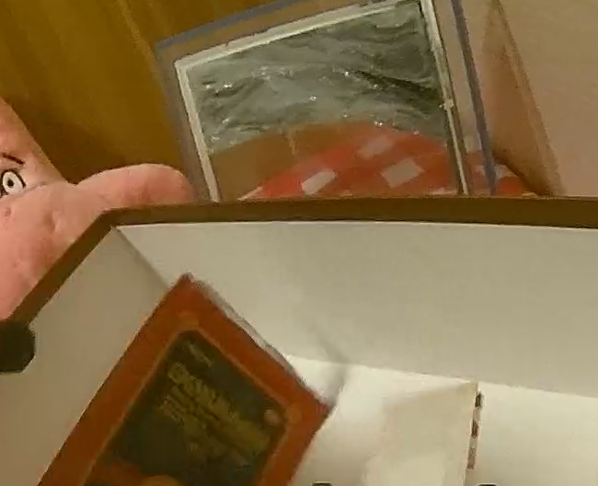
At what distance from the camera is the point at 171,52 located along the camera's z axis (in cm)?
46.8

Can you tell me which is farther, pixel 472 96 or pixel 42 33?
pixel 42 33

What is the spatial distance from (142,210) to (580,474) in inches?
11.02

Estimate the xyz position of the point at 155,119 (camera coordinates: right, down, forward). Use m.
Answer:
(-0.123, -0.106, 0.571)

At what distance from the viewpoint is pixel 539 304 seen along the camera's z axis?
0.270 meters

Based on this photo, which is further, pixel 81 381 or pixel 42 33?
pixel 42 33

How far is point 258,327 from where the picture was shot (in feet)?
1.355

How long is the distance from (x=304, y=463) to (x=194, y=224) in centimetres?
14.0

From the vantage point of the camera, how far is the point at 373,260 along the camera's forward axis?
0.312m

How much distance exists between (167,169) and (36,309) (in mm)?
170

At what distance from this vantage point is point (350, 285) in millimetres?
335

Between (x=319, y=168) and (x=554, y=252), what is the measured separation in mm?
216

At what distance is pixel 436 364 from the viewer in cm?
34.3

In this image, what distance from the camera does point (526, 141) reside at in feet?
1.432

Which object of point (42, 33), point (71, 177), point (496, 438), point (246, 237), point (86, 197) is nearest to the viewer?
point (496, 438)

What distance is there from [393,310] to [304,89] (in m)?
0.168

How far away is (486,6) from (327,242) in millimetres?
197

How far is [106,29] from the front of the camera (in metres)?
0.526

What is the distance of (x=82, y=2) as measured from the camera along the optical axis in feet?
1.678

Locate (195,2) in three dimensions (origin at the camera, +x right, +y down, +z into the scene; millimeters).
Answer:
(-88, -195, 533)

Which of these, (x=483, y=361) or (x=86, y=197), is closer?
(x=483, y=361)

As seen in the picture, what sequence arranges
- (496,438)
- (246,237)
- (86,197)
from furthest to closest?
1. (86,197)
2. (246,237)
3. (496,438)

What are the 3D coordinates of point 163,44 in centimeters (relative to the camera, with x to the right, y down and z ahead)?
(-9.8, -14.1, 47.0)
